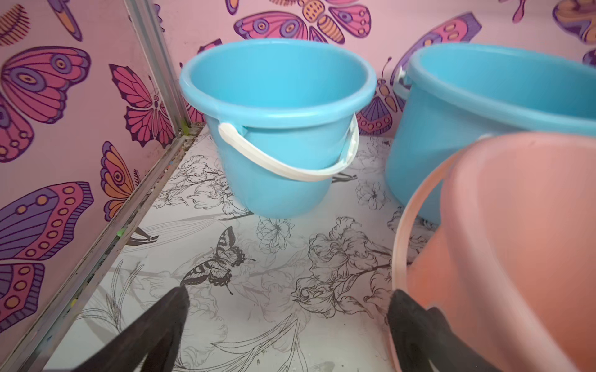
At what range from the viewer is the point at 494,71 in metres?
0.288

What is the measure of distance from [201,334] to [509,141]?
1.016ft

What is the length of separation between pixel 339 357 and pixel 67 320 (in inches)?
11.66

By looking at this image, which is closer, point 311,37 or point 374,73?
point 374,73

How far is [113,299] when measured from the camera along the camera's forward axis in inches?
9.52

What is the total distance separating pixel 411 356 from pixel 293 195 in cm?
20.9

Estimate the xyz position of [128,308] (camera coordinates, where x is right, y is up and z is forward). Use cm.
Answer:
(-18.1, -13.4, 23.6)

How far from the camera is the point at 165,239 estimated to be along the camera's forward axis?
294mm

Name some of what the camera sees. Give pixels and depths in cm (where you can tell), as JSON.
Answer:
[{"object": "corner blue bucket", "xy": [276, 129], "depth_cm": 18.4}, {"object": "pink bucket", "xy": [516, 242]}]

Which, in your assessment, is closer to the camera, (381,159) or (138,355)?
(138,355)

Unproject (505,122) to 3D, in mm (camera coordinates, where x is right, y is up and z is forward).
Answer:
(178, 46, 171)

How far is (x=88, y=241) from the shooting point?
325mm

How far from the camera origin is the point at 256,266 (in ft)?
0.893

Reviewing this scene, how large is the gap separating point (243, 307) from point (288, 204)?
0.418 ft

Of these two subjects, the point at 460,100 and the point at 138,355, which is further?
the point at 460,100

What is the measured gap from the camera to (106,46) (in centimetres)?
34.4

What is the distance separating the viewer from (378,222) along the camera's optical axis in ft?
1.050

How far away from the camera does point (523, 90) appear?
27.9 centimetres
